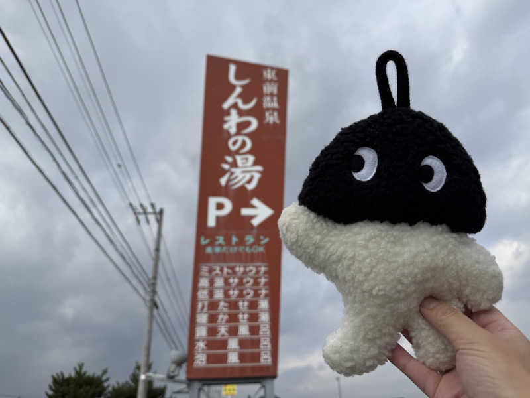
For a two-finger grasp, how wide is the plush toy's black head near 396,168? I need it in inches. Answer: 4.9 inches.
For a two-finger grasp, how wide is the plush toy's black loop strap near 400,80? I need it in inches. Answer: 1.0 inches.
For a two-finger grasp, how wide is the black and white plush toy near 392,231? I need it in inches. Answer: 6.0 inches.
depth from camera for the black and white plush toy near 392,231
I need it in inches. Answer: 20.5 inches.
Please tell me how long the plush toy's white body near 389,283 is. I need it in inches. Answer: 6.4 inches.
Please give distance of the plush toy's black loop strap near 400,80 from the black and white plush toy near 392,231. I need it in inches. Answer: 5.2 inches.
